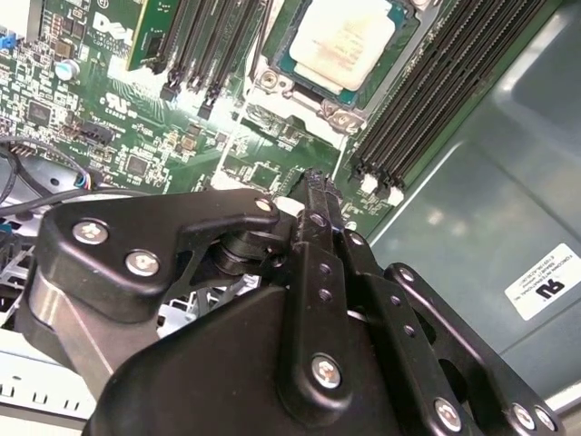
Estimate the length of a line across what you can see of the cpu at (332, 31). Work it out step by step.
Physical span ≈ 4.4 cm
Edges: (304, 16), (379, 57)
Span in pixels = √((379 − 304)² + (57 − 16)²) = 85 px
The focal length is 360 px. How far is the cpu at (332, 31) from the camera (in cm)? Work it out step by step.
Depth = focal length × physical span ÷ span in pixels = 360 × 4.4 ÷ 85 = 18.6 cm
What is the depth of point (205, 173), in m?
0.228
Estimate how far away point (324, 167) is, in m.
0.229
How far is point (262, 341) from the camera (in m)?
0.070
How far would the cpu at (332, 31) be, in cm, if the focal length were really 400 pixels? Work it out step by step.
Depth = focal length × physical span ÷ span in pixels = 400 × 4.4 ÷ 85 = 20.7 cm
